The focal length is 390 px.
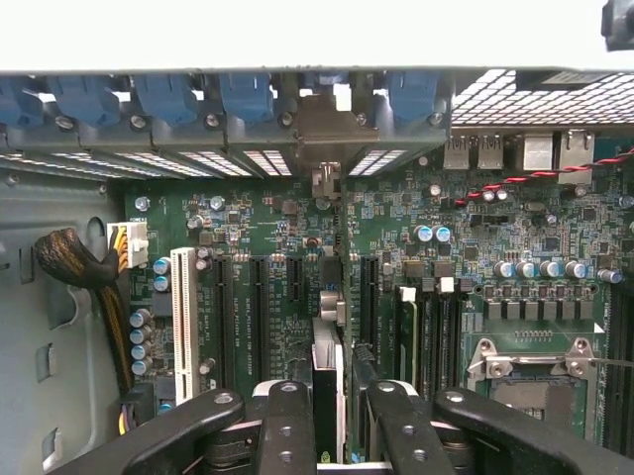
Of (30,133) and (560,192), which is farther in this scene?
(560,192)

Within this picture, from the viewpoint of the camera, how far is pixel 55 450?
170 millimetres

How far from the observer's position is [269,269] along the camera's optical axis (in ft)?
0.72

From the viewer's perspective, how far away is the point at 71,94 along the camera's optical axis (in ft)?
0.30

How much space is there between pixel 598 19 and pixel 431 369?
0.19 m

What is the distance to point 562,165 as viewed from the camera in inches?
7.35

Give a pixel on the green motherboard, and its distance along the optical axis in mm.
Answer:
(266,223), 217 mm

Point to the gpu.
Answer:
(327, 380)

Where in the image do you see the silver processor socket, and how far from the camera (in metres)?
(535, 372), 0.222 metres

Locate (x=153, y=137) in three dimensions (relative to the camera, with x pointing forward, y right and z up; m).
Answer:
(0.107, -0.045, 0.029)

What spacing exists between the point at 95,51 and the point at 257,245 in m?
0.16

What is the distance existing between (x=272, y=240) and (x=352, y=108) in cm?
12.2

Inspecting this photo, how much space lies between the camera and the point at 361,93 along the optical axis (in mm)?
105

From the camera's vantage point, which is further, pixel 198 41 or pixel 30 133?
pixel 30 133

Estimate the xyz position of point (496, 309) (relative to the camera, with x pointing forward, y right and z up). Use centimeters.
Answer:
(21.6, 10.1, -3.7)

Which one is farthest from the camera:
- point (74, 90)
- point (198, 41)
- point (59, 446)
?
point (59, 446)

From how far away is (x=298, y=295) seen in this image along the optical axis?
212 mm

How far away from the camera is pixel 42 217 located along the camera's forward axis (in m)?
0.16

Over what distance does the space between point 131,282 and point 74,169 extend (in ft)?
0.27

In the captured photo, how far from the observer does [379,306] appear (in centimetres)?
22.0
